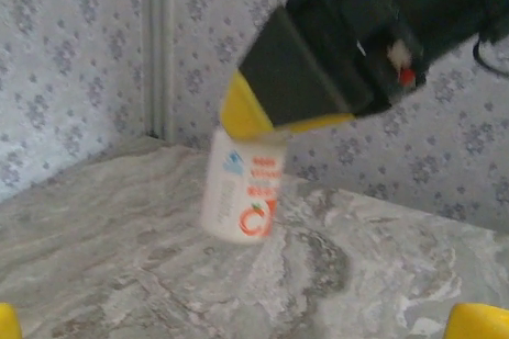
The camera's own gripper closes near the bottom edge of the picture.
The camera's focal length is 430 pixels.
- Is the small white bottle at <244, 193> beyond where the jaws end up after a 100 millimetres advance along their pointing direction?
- Yes
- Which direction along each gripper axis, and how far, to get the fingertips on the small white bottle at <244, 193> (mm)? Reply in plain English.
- Go 8 millimetres to the right, 46 millimetres down and 143 millimetres forward.
